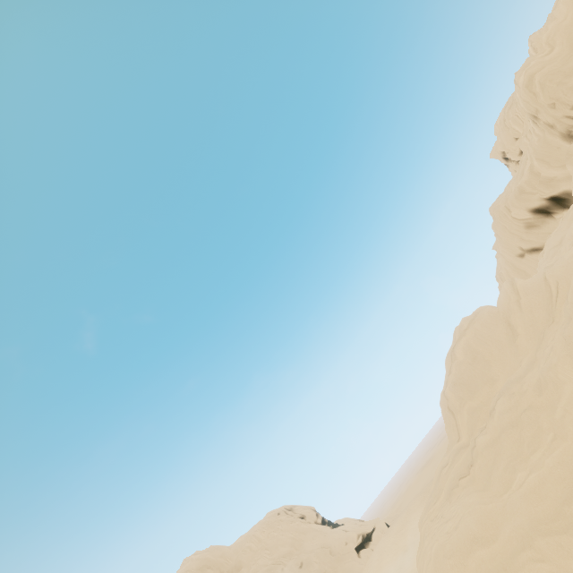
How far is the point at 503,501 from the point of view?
1208cm

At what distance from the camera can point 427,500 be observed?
55.7 feet

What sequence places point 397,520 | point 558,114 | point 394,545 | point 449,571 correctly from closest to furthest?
point 449,571 < point 558,114 < point 394,545 < point 397,520

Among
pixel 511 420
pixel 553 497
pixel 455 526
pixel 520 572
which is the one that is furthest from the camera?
pixel 511 420

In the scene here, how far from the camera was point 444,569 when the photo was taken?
1181cm

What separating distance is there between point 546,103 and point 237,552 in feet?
277

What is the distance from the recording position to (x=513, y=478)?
12391mm

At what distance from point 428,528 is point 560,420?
29.4ft

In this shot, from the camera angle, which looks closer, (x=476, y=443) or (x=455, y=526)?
(x=455, y=526)

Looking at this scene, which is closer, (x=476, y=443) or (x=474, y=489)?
(x=474, y=489)

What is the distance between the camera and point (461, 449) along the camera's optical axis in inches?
642

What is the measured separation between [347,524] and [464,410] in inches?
2561

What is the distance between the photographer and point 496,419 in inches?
570

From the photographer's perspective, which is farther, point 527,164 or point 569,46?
point 527,164

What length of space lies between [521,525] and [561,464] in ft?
9.18

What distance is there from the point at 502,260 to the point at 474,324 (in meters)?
19.0

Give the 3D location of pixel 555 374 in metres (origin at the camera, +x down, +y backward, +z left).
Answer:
(3.86, -12.53, -11.77)

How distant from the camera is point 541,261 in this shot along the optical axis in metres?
21.7

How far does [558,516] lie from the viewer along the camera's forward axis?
405 inches

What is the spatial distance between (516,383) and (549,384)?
1750 mm

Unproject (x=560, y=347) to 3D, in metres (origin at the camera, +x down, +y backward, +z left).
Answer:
(2.70, -12.60, -12.07)

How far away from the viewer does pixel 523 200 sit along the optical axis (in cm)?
2592

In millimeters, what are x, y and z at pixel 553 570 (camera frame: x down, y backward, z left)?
(9364, -9438, -8803)
